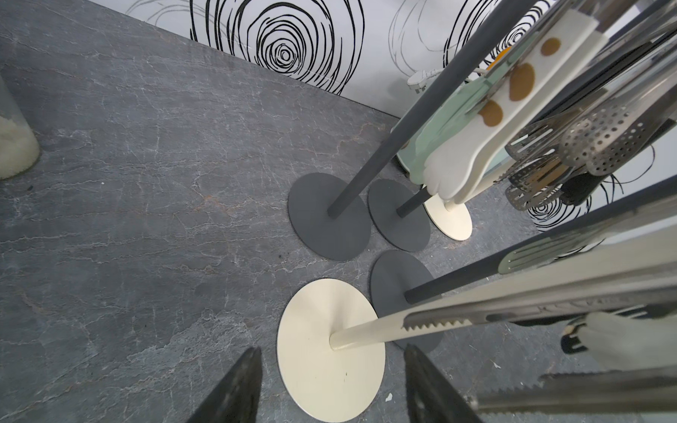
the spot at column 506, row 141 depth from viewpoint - 18.0 cm.
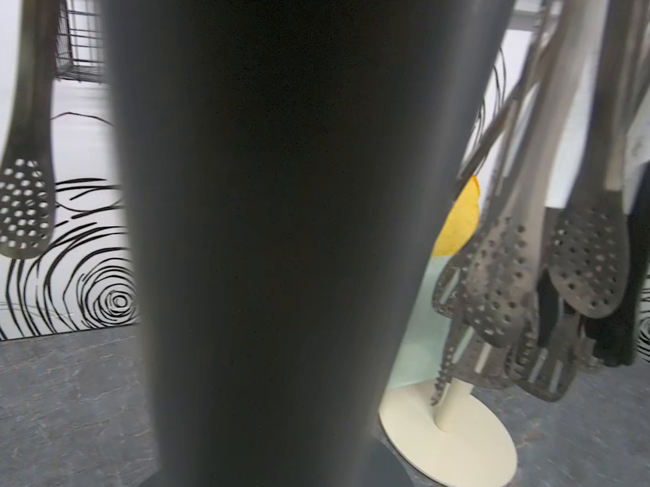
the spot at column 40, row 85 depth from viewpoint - 11.8 cm.
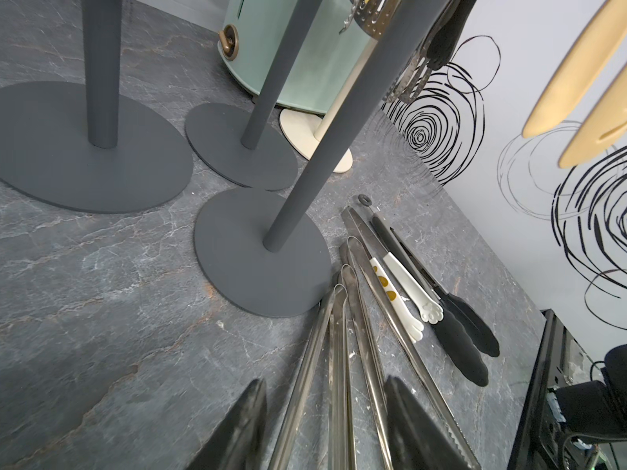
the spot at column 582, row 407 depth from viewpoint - 32.1 cm.
